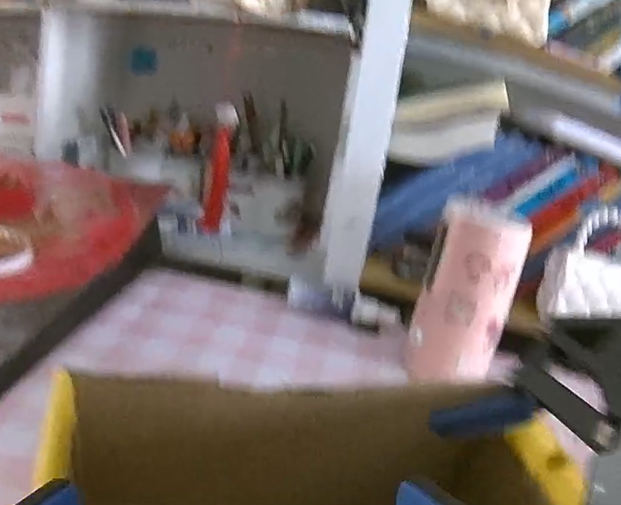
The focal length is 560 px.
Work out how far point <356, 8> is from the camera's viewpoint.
That's 520 millimetres.
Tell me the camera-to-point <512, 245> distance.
About 454 millimetres.
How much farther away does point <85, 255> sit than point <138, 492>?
Depth difference is 233 millimetres.
